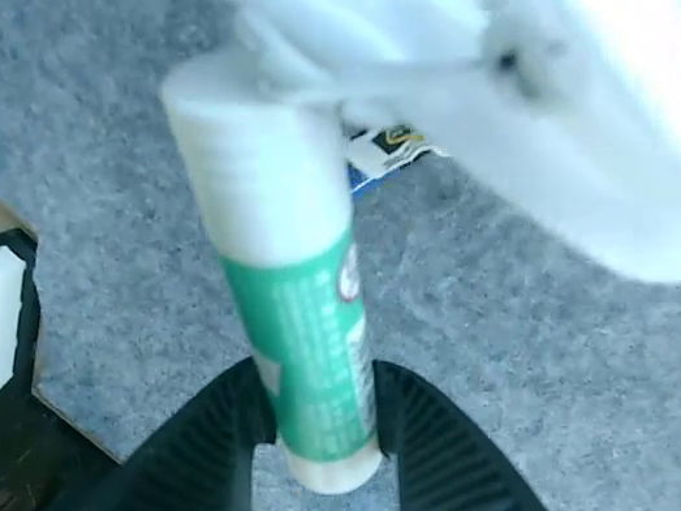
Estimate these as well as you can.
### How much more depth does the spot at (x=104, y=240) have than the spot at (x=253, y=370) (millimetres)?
91 mm

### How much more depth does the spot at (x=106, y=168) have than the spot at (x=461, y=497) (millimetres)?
113 mm

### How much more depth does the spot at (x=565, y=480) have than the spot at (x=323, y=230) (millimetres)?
136 mm

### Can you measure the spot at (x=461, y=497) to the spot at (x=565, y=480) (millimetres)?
162 mm

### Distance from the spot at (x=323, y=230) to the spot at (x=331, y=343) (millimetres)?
22 mm

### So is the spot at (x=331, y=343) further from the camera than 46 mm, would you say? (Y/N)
Y

